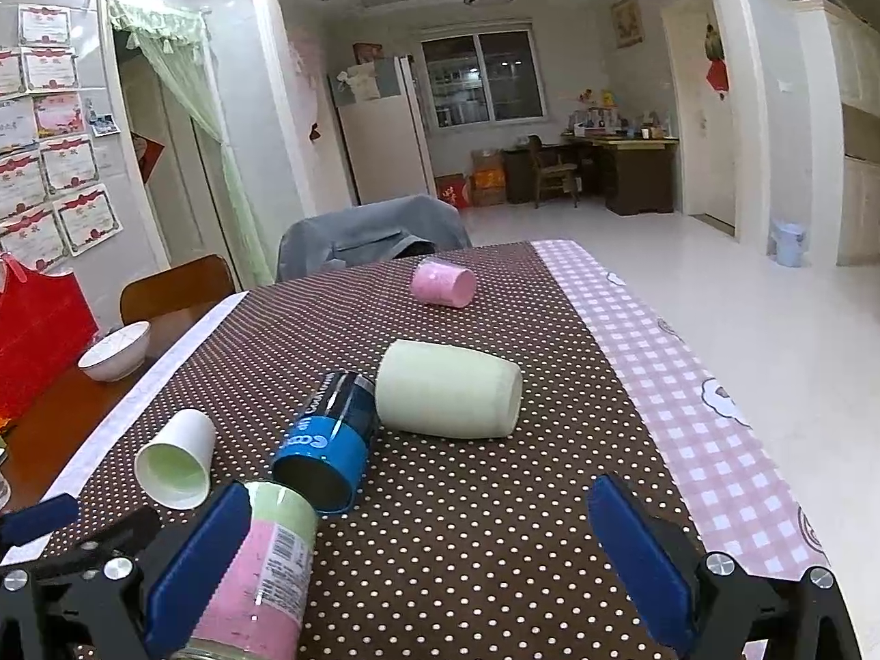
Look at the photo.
At what distance from the camera does the white cup located at (172, 463) appear? Tell me briefly. -> In camera coordinates, the white cup located at (172, 463) has a depth of 13.1 inches.
Quick check: width of the pink cup located at (437, 282)? Tell me briefly. -> The real width of the pink cup located at (437, 282) is roughly 2.2 inches.
What's the biggest dimension of the pink cup located at (437, 282)? Tell me briefly. -> The longest visible dimension of the pink cup located at (437, 282) is 3.4 inches.
